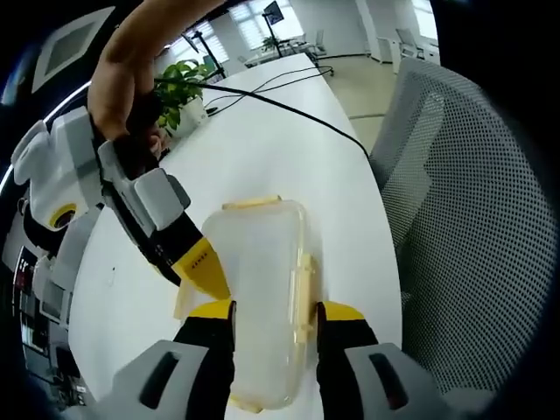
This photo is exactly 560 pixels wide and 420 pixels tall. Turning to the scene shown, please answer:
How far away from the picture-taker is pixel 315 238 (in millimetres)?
212

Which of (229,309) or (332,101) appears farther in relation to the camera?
(332,101)

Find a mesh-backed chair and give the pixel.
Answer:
[464, 201]

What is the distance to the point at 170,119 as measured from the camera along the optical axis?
1.663ft

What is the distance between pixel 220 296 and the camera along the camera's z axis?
0.107m

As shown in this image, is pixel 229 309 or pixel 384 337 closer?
pixel 229 309

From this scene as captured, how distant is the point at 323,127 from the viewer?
0.335m

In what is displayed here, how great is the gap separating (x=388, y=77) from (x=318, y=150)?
3539mm

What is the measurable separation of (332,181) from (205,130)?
51.0 cm

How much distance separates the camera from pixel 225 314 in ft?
0.278

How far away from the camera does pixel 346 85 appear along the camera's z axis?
2224 millimetres

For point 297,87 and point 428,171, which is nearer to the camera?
point 428,171

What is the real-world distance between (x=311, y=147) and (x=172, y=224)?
0.277 m

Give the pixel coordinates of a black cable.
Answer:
[288,105]

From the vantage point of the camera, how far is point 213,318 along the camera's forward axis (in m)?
0.078

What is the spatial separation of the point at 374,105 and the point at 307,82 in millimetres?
1795

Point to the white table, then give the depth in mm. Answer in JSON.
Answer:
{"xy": [262, 150], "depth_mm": 352}

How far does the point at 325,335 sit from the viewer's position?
6.8 cm

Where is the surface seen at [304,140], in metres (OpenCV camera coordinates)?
(0.051, -0.142, 0.326)

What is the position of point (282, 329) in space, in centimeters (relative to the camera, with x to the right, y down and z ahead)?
(0.5, 11.6, 16.5)
